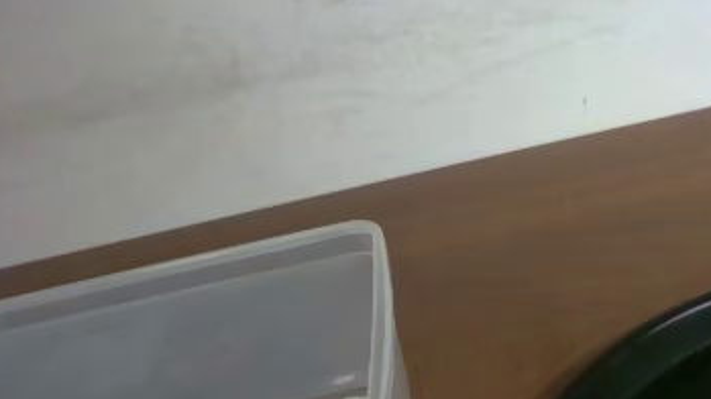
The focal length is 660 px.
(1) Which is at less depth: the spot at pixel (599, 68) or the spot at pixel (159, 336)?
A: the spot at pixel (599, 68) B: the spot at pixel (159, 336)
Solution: B: the spot at pixel (159, 336)
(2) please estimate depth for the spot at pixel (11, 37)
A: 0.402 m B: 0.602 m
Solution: B: 0.602 m
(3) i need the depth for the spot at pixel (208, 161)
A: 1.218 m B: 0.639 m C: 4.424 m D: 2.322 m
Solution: B: 0.639 m
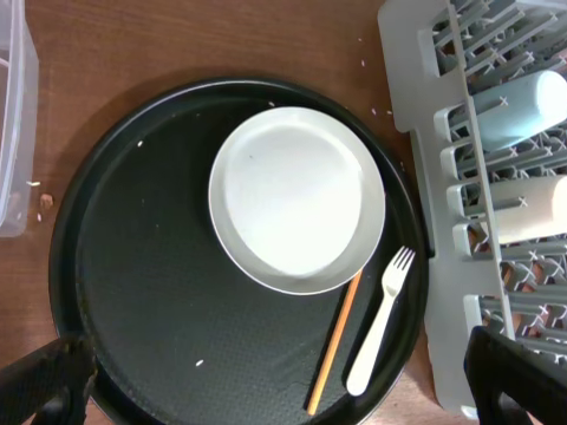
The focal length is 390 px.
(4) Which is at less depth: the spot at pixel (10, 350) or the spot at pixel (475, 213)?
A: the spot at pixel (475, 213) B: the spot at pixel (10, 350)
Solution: B: the spot at pixel (10, 350)
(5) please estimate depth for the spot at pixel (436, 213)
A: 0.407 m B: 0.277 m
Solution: A: 0.407 m
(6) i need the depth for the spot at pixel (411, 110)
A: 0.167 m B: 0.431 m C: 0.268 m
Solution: B: 0.431 m
